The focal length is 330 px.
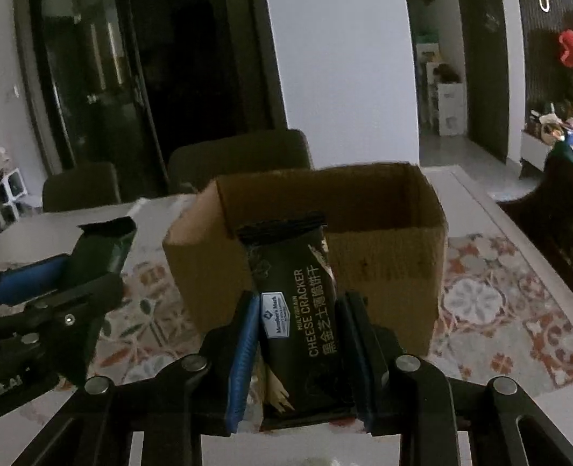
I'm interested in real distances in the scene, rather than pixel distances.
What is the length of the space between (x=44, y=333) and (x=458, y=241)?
0.49 m

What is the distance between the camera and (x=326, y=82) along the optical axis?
1321 mm

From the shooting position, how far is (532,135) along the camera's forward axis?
1.81m

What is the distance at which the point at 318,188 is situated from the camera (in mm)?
366

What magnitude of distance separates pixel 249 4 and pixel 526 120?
2116 millimetres

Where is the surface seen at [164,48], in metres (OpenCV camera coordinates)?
(-0.635, -0.928, 1.426)

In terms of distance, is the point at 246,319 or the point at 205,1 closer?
the point at 246,319

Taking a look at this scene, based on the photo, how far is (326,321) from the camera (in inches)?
4.58

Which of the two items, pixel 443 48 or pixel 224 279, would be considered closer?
pixel 224 279

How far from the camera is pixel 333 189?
36.4 centimetres

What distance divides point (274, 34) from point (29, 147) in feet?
5.49

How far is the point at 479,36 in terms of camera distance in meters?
2.32

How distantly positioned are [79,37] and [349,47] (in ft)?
4.92

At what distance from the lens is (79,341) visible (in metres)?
0.12

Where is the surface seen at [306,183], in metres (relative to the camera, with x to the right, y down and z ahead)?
(0.022, -0.055, 0.366)

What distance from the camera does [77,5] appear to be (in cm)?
126.3
